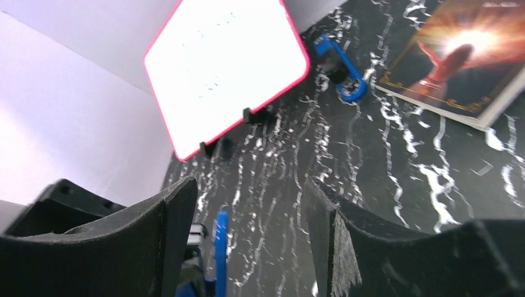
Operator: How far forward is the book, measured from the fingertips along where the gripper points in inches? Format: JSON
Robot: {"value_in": 6.1}
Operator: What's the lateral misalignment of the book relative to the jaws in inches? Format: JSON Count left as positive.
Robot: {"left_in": -8.3}
